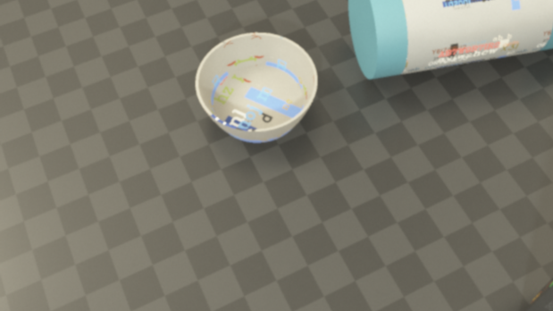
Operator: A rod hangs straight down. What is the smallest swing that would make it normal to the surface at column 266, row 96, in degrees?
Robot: Approximately 0 deg.
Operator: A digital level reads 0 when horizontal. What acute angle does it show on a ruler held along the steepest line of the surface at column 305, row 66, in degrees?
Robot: Approximately 75 deg.
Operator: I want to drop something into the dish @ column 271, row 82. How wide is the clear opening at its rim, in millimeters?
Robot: Approximately 57 mm.
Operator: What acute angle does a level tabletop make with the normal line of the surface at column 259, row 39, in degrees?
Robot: Approximately 13 deg.
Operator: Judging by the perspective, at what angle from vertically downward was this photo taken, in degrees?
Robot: Approximately 29 deg.
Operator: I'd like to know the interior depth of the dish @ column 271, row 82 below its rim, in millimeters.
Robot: Approximately 18 mm.
